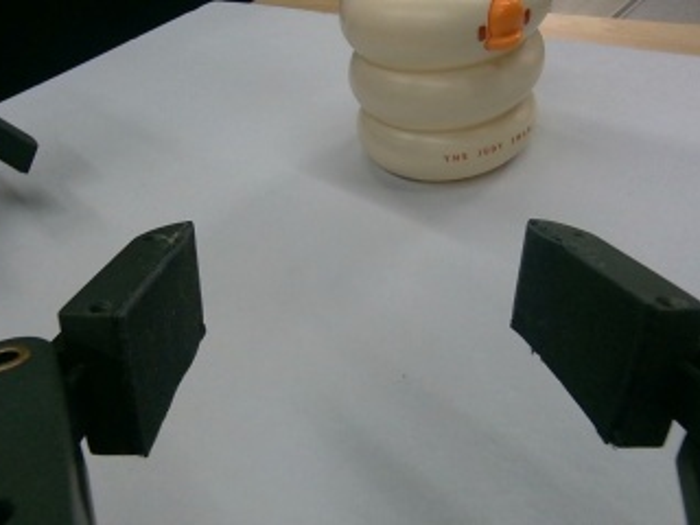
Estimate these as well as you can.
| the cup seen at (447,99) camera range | 0.230 m |
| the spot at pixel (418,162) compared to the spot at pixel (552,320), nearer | the spot at pixel (552,320) |
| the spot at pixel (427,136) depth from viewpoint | 0.249 m |
